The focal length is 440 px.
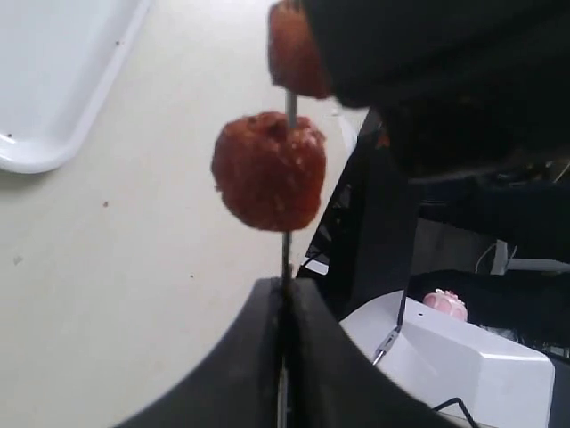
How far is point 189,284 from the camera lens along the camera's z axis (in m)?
0.302

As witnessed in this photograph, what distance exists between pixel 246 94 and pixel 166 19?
0.260ft

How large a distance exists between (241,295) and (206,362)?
26.1 cm

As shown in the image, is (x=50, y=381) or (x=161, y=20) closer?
(x=50, y=381)

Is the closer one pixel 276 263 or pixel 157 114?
pixel 157 114

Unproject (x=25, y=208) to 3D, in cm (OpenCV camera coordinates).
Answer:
(-13.8, 0.8, 23.7)

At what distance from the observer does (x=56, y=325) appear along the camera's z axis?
0.244 m

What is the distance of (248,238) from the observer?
0.341 metres

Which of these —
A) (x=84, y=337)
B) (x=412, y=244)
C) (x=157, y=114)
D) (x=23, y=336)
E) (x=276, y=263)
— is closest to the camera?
(x=23, y=336)

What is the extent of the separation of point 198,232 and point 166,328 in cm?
6.7

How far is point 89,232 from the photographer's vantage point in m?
0.259

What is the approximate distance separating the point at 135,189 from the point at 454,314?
579 mm

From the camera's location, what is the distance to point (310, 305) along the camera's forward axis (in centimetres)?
9.8

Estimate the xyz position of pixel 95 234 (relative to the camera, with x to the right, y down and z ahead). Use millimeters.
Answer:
(-111, 24, 261)

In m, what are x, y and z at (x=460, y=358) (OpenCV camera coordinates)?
(0.232, 0.216, 0.582)

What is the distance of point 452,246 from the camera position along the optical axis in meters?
2.264

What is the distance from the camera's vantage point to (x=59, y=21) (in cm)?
25.5

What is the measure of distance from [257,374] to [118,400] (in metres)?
0.233

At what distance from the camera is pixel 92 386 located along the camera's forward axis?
25.4cm

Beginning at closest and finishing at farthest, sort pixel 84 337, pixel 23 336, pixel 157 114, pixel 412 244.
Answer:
pixel 23 336, pixel 84 337, pixel 157 114, pixel 412 244

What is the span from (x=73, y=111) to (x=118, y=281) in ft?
0.342

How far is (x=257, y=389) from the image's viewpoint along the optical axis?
68 mm

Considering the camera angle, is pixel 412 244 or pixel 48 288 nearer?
pixel 48 288
